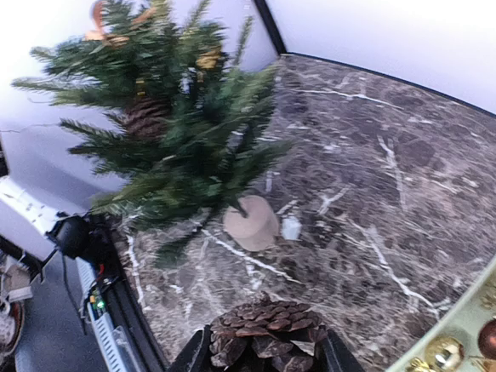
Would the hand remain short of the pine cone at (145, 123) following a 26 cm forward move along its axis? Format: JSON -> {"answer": false}
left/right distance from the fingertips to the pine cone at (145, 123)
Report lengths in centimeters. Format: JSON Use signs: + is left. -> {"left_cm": 10.7}
